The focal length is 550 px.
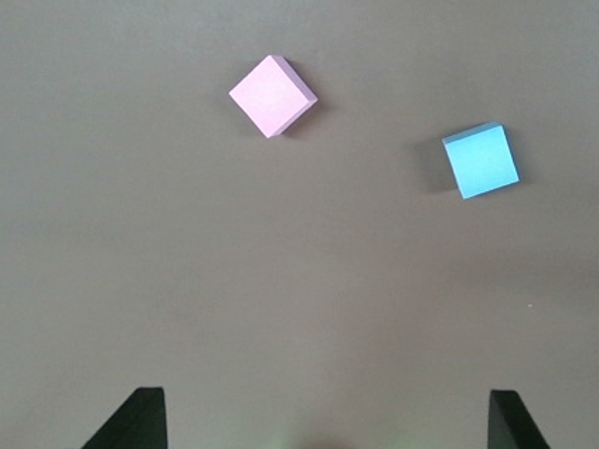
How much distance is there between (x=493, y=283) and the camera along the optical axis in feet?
2.08

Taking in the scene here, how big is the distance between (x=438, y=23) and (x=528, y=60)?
10.6 centimetres

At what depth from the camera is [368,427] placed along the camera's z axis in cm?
71.6

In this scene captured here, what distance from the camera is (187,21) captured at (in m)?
0.63

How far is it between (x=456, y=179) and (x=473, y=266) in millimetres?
133

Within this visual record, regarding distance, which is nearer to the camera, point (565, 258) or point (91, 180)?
point (565, 258)

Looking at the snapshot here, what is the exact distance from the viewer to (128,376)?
76.4 centimetres

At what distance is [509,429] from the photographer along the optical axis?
124mm

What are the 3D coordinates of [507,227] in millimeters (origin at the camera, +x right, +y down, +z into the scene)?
(241, 3, 614)

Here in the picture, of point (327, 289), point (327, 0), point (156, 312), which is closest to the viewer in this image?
point (327, 0)

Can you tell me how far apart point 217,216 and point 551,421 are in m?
0.49

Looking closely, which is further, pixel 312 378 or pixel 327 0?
pixel 312 378

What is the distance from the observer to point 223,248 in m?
0.69

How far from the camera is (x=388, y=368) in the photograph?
27.11 inches

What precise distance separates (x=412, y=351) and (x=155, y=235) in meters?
0.35

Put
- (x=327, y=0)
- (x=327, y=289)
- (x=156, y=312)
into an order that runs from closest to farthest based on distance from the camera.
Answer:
(x=327, y=0), (x=327, y=289), (x=156, y=312)

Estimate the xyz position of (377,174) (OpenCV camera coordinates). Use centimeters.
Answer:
(9.1, -5.7, 62.8)

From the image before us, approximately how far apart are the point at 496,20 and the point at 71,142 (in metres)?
0.51

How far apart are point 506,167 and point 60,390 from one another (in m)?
0.66

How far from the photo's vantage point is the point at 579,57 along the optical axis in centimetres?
55.2

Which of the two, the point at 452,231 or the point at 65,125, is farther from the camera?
the point at 65,125

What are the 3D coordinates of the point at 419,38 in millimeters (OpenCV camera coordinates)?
(131, -202, 581)

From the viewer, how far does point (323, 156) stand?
2.083 feet
